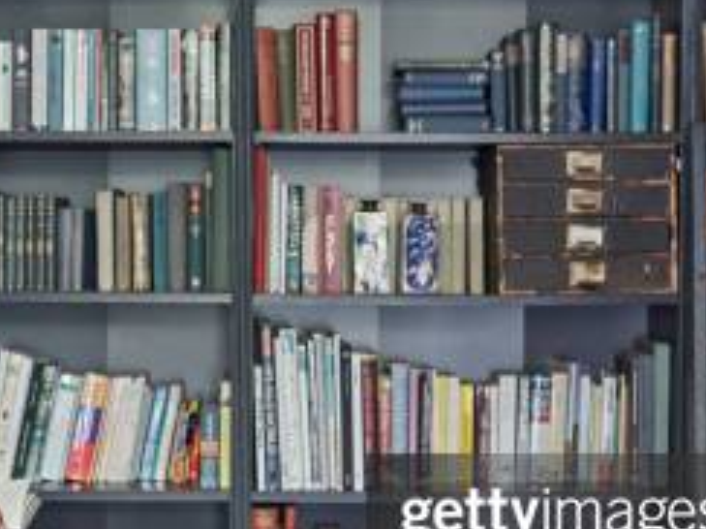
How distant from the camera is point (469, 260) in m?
3.39

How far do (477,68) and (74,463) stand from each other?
43.8 inches

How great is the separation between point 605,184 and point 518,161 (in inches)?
6.8

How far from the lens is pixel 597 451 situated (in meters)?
3.39

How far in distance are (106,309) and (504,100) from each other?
36.4 inches

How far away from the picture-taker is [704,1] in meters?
3.69

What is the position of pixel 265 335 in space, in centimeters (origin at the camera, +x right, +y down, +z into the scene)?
(-17, 14, 331)

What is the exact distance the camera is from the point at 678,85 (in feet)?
11.2

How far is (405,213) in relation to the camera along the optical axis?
3365 mm

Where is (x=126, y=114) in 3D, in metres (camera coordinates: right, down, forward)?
(-0.44, -0.29, 3.31)

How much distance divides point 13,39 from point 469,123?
0.97 m

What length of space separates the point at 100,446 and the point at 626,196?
1.13 metres

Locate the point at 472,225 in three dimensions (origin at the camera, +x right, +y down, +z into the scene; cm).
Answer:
(23, -8, 339)

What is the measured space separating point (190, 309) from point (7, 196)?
19.4 inches

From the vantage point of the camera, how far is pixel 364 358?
3.33 m

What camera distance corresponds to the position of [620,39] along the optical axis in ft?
11.2

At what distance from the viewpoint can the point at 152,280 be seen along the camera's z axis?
332cm

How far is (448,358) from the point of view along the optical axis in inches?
142
